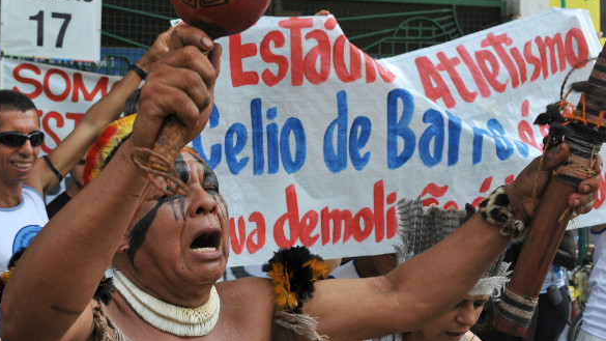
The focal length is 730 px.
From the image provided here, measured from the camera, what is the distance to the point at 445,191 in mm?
3893

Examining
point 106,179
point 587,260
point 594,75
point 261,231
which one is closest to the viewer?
point 106,179

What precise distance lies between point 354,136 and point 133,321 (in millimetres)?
2236

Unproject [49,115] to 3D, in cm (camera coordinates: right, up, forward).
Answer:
(-171, 37, 494)

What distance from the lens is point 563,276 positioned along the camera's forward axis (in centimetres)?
558

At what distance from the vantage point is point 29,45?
15.7 ft

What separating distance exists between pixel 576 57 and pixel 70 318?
3595 millimetres

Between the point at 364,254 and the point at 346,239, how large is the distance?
4.6 inches

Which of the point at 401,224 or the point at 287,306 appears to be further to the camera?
the point at 401,224

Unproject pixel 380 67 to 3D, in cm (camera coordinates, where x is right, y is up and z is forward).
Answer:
(41, 54, 388)

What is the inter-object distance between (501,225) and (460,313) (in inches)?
41.3

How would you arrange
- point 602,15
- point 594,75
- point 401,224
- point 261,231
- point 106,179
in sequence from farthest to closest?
point 602,15
point 261,231
point 401,224
point 594,75
point 106,179

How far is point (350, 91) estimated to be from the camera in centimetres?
384

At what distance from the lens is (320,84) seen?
151 inches

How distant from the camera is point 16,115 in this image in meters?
3.53

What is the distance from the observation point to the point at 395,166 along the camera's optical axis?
12.7 feet

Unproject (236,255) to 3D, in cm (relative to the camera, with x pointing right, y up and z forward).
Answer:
(-33, -43, 367)

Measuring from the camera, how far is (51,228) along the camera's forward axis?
4.26ft

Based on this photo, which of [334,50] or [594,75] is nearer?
[594,75]

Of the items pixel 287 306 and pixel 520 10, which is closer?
pixel 287 306

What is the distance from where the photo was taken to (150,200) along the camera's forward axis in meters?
1.86

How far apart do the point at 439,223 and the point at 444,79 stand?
150 centimetres

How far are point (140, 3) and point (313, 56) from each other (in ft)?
11.5
